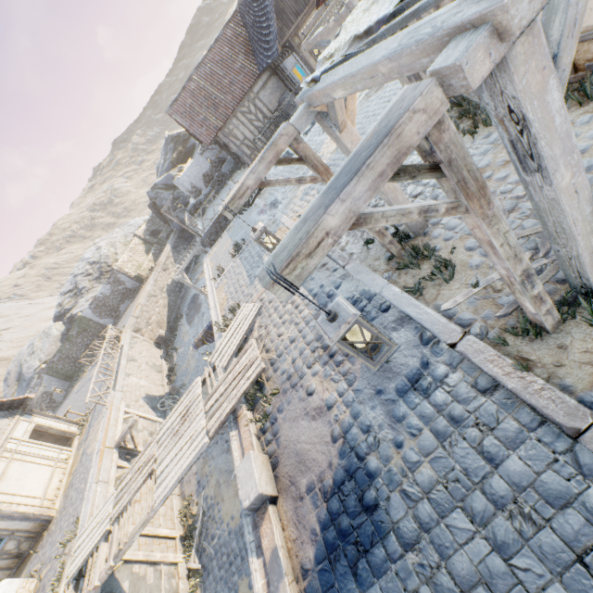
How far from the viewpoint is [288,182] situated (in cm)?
433

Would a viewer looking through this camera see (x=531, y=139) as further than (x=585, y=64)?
No

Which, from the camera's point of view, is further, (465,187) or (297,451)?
(297,451)

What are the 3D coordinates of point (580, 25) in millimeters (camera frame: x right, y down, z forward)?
(1700, -1622, 1774)

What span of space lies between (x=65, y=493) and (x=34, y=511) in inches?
43.2

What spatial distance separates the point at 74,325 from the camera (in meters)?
29.6

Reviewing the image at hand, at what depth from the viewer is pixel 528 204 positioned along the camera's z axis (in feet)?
13.6

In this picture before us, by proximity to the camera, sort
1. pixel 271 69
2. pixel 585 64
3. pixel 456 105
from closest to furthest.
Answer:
1. pixel 585 64
2. pixel 456 105
3. pixel 271 69

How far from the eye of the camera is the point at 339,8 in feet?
22.1

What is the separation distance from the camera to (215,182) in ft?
83.8

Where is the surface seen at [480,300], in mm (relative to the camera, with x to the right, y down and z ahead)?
(2452, 56, 3953)

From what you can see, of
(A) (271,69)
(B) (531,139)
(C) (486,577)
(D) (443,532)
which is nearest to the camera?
(B) (531,139)

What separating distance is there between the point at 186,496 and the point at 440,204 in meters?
14.5

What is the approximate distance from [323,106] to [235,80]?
61.8 feet

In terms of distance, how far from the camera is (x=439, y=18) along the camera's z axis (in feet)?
6.19

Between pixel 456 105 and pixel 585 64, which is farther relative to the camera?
pixel 456 105

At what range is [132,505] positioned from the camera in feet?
35.7

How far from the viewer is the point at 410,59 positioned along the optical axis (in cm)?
213

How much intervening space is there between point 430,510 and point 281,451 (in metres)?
2.63

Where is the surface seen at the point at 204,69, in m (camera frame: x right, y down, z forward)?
(-6.01, -14.84, 19.34)

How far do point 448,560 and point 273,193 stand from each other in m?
13.1

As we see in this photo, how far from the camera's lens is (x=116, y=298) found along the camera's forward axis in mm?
30500

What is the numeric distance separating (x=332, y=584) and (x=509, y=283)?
3915mm
